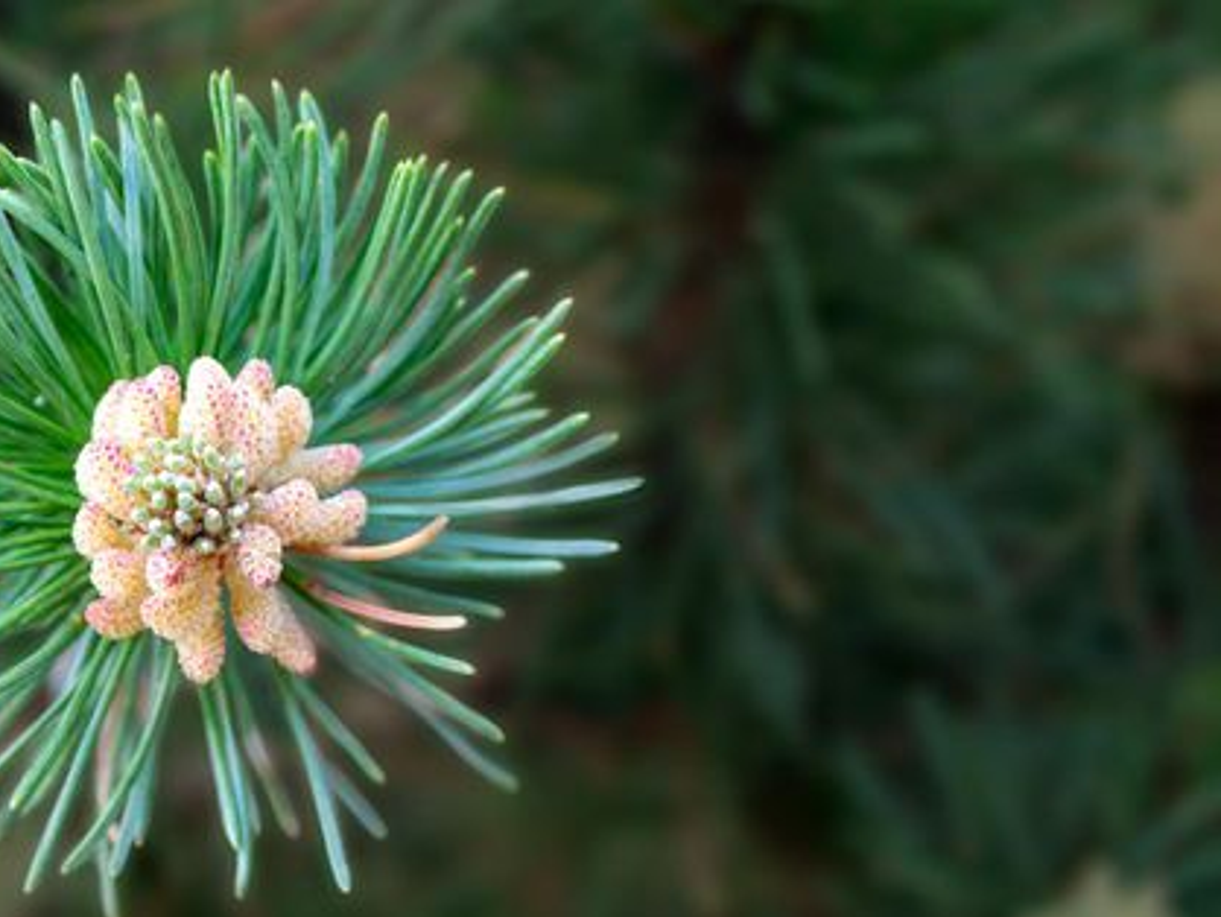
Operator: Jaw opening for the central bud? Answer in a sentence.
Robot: A grasp on the central bud requires a jaw opening of about 1.3 centimeters.
